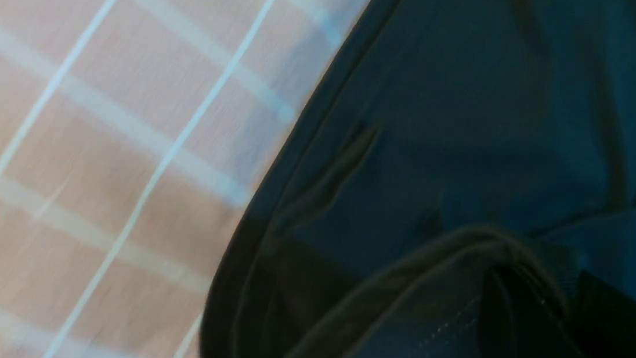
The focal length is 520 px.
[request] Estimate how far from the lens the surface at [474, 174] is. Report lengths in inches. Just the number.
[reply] 10.9
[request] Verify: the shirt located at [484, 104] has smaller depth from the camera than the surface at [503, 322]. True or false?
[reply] false
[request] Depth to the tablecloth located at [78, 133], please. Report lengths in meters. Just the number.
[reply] 0.196
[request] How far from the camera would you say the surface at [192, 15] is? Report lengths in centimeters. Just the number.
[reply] 20.8
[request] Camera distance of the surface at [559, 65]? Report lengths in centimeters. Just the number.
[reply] 29.1
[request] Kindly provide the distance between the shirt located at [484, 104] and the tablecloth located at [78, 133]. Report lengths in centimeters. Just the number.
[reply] 19.3
